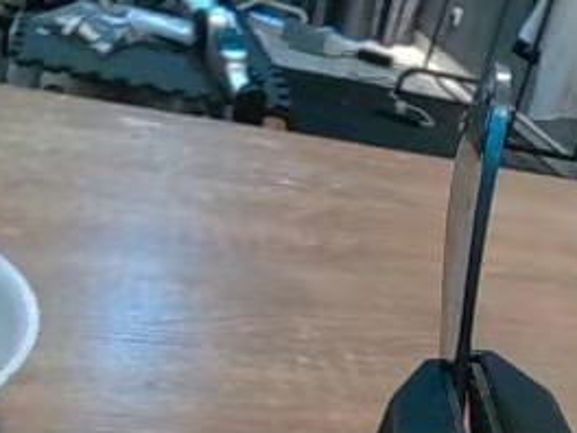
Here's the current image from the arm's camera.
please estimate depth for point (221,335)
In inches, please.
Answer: Roughly 16.4 inches.
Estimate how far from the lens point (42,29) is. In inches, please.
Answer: Roughly 66.4 inches.
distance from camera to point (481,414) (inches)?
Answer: Roughly 3.4 inches.
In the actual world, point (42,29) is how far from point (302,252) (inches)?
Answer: Roughly 51.2 inches.
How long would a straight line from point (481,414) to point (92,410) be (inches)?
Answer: Roughly 11.0 inches.
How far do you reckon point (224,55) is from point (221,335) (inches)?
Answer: Roughly 52.3 inches.
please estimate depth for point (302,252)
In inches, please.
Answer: Roughly 20.6 inches.
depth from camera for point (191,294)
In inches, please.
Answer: Roughly 17.7 inches.
